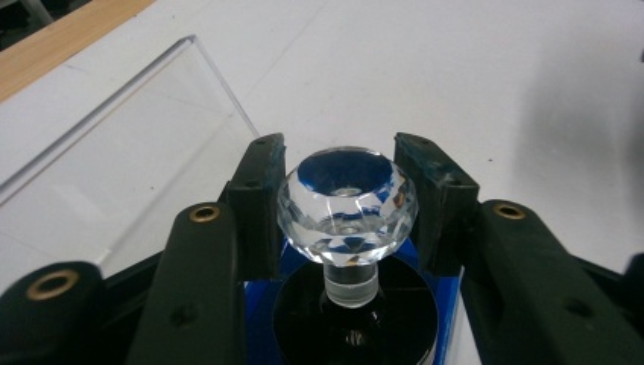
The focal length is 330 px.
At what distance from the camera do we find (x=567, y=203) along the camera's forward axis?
7.09 inches

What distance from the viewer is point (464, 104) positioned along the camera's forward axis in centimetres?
22.8

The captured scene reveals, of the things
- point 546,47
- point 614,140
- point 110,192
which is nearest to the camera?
point 110,192

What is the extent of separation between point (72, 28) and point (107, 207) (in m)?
0.244

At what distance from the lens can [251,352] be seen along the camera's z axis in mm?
114

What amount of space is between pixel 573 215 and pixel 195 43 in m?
0.288

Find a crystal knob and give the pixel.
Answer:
(347, 206)

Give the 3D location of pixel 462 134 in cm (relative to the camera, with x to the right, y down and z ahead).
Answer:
(9.0, -3.1, 21.0)

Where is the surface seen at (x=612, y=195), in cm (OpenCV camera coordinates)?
(16.3, 0.7, 18.3)

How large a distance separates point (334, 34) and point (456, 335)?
0.242 m

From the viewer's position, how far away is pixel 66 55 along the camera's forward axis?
0.285m

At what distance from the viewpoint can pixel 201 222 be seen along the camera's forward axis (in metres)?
0.072

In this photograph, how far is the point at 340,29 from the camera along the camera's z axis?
285 millimetres

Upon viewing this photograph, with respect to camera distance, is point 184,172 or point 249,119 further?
point 249,119

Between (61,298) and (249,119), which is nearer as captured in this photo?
(61,298)

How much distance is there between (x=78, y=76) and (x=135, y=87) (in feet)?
0.172

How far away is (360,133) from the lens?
211 mm

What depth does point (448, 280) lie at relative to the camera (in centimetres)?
13.1
